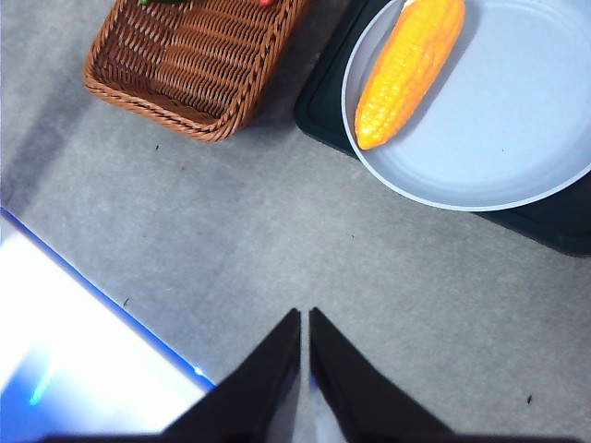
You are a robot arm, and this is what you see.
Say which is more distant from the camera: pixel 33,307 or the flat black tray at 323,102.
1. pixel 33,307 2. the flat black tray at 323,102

1.

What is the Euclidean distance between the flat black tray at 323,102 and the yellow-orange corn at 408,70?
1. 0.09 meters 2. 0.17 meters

1.

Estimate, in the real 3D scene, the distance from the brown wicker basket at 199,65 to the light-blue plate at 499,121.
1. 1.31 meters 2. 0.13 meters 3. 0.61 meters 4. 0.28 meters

4.

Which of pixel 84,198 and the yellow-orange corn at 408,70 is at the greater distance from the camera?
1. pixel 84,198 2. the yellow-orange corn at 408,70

1.

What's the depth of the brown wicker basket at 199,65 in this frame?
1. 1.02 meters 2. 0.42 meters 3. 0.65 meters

2.

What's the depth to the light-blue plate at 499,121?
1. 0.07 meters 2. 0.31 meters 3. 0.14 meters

2.

